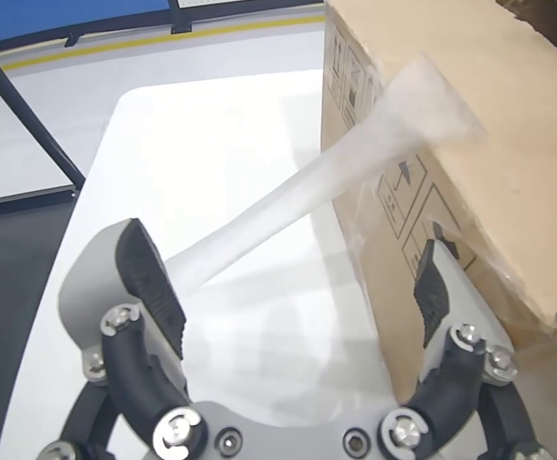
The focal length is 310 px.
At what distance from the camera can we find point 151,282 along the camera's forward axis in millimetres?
105

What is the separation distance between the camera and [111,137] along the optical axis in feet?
1.302

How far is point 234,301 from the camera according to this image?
0.252 meters

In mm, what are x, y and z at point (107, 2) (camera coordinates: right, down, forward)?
(-1090, -1441, 1880)

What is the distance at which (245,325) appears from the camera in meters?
0.240

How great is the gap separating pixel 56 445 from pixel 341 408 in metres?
0.177

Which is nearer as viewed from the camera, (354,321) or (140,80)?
(354,321)

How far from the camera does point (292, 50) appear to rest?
1.783 m

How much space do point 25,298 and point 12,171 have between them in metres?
1.150

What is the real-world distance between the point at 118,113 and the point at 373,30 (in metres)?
0.379

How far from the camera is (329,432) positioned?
6.0cm

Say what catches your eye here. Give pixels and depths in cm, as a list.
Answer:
- table [183, 135]: 38.5 cm

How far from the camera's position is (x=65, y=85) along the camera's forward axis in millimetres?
1737

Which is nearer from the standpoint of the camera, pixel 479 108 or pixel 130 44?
pixel 479 108

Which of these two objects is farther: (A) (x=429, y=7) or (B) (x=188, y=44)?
(B) (x=188, y=44)

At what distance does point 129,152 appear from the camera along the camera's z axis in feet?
1.229

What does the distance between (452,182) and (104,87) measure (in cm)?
205.0

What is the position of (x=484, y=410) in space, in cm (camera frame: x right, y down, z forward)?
(5.6, 4.9, 7.8)
